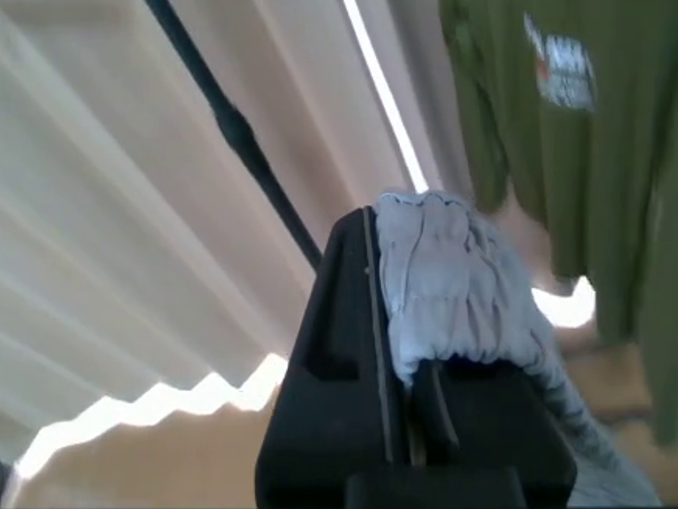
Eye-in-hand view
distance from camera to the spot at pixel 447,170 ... 0.78 meters
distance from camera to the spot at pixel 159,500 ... 1.26 meters
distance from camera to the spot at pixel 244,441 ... 1.27 meters
